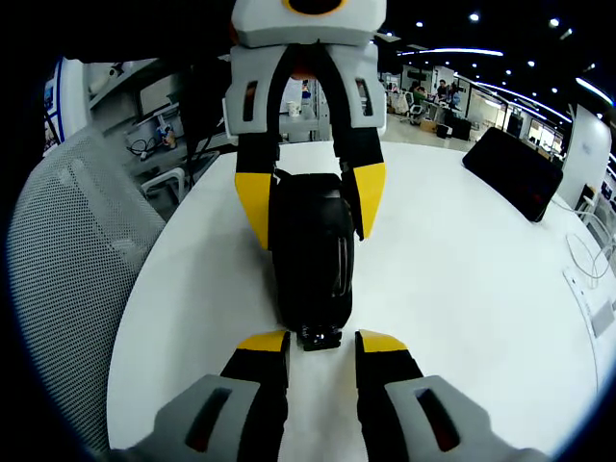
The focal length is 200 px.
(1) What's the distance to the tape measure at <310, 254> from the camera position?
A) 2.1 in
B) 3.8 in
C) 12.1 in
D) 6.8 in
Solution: B)
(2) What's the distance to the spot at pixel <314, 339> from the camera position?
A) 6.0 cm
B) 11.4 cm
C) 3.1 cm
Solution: B)
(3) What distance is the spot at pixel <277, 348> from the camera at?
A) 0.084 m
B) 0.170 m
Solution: A)
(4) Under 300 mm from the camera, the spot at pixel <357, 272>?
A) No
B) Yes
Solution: B)
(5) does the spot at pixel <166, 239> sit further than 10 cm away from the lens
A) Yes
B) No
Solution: A)
